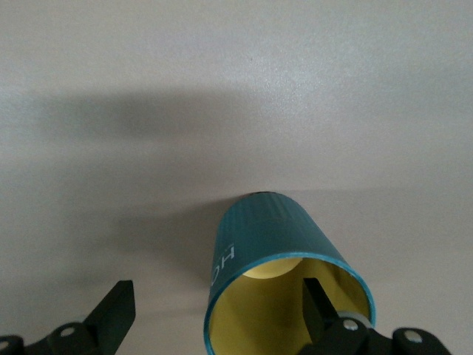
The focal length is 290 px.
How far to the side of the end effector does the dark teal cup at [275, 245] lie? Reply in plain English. 2.8 cm to the right to line up with the dark teal cup at [275, 245].
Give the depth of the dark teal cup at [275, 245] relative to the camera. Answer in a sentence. The depth is 13.7 cm.
